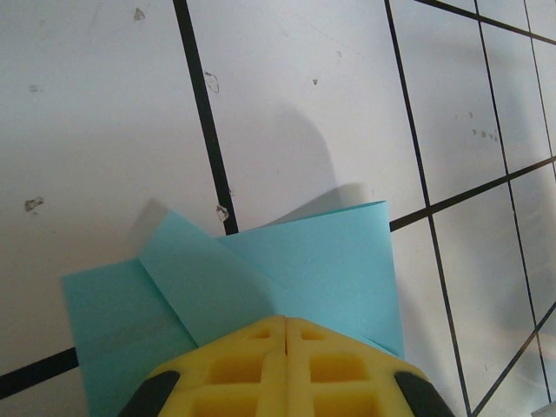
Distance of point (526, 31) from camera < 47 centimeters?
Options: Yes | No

Yes

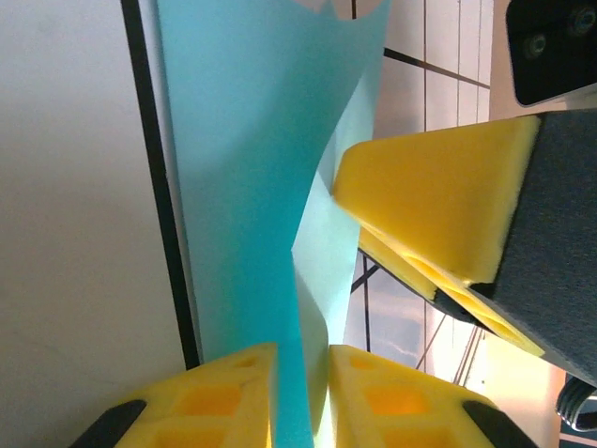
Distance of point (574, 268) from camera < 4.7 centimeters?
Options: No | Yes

No

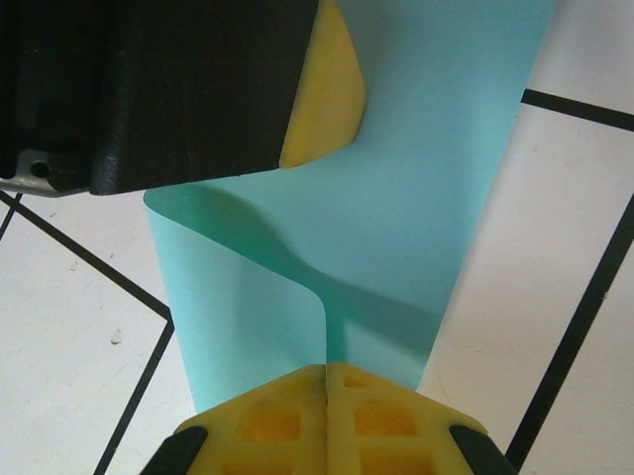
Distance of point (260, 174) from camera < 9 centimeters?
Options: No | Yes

No

